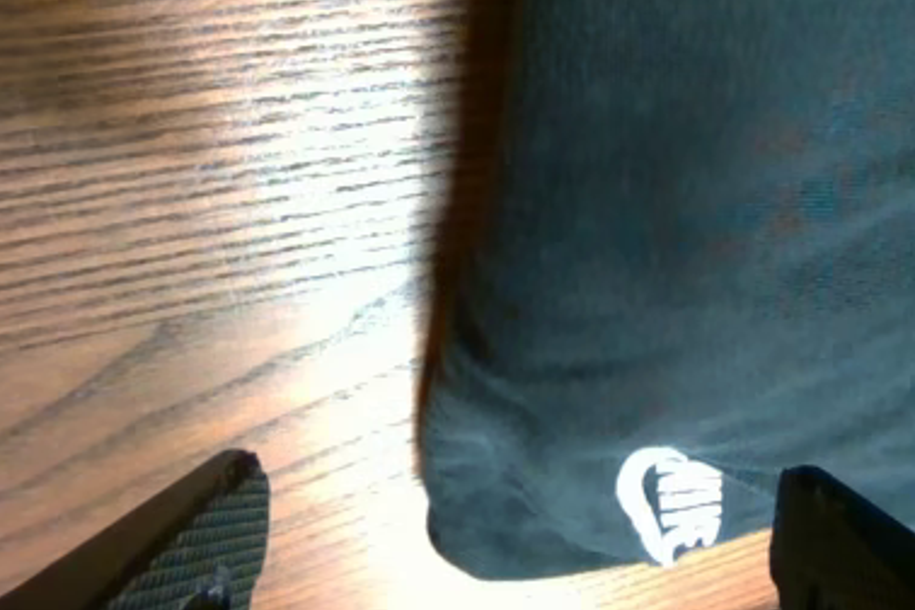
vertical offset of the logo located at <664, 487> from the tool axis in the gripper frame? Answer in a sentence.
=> For the arm to point straight at the logo located at <664, 487>, its up/down shift in the tool frame is 58 mm down.
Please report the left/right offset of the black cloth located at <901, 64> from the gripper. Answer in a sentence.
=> It comes to 58 mm to the right.
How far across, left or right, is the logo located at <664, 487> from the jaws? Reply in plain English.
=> 31 mm to the right to line up with the logo located at <664, 487>.
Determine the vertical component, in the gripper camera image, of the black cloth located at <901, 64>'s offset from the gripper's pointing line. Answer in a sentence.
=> Go 40 mm up.
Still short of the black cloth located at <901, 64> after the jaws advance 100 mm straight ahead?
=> No
